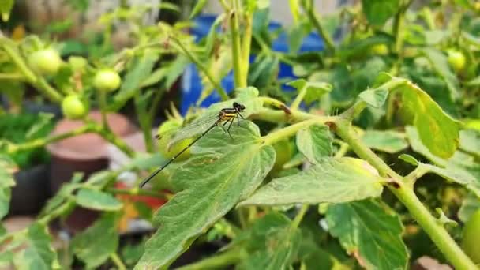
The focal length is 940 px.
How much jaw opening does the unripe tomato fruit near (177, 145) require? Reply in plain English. To grasp the unripe tomato fruit near (177, 145), the gripper must open about 1.8 cm.
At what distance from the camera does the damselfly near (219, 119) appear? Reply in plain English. In this image, the depth of the damselfly near (219, 119) is roughly 33.8 cm.
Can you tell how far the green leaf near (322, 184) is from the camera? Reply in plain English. The distance between the lens and the green leaf near (322, 184) is 30.1 cm.
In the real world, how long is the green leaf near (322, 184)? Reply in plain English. The physical length of the green leaf near (322, 184) comes to roughly 4.7 cm.
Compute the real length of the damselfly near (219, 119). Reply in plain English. The actual length of the damselfly near (219, 119) is close to 4.7 cm.
